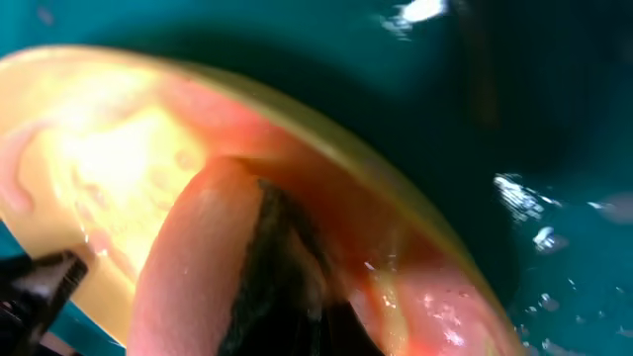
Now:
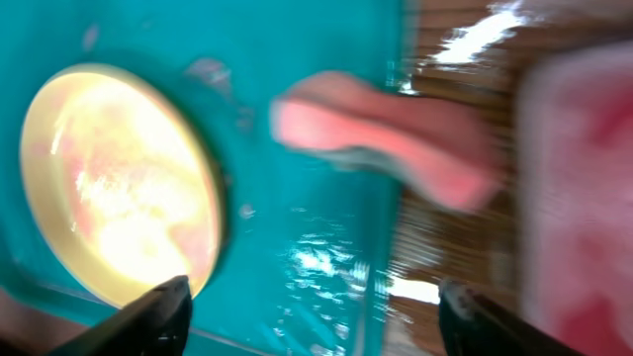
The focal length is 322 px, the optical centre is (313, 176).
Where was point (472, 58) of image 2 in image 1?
out of view
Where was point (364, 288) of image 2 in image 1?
out of view
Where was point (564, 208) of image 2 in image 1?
out of view
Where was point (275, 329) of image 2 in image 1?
out of view
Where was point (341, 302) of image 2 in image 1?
out of view
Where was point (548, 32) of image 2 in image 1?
out of view
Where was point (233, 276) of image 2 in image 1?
out of view
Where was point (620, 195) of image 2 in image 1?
out of view
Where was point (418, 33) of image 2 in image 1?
out of view
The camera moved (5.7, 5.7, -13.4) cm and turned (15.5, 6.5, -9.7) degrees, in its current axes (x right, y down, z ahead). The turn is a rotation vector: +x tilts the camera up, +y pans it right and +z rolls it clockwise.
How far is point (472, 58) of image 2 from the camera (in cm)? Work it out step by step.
In image 1: out of view, so can't triangulate
Depth ≈ 15.6 cm
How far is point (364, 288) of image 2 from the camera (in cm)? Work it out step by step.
In image 1: out of view, so can't triangulate
Depth ≈ 20.6 cm
